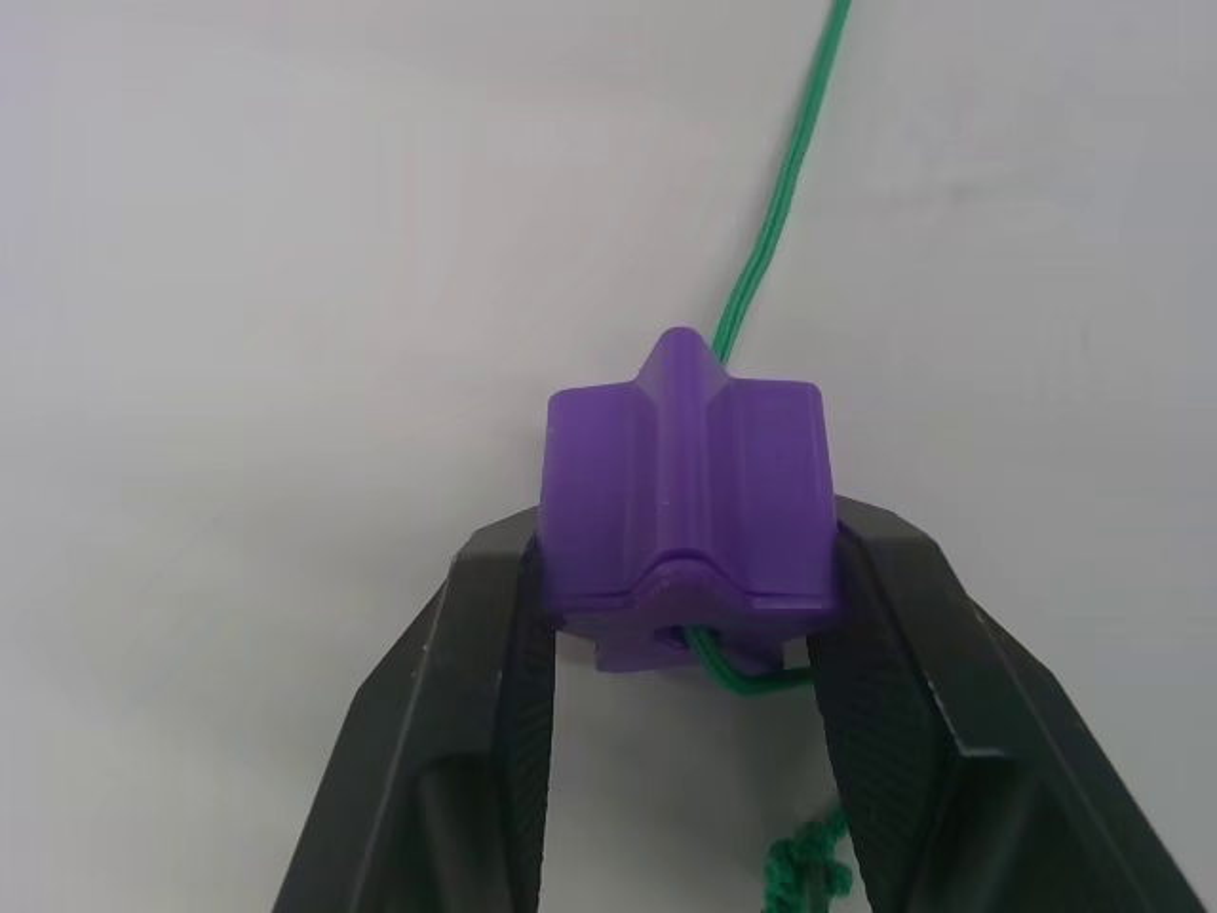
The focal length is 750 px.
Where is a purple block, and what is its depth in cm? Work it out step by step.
Position in the image: (691, 512)
Opposite edges: (541, 505), (832, 494)
Size in pixels = √((832 − 541)² + (505 − 494)²) = 291 px
Physical size ≈ 3.1 cm
Depth = focal length × physical size / size in pixels = 750 × 3.1 / 291 = 8.0 cm
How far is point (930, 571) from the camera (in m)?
0.071
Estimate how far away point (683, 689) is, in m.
0.092
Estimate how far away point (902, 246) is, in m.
0.113
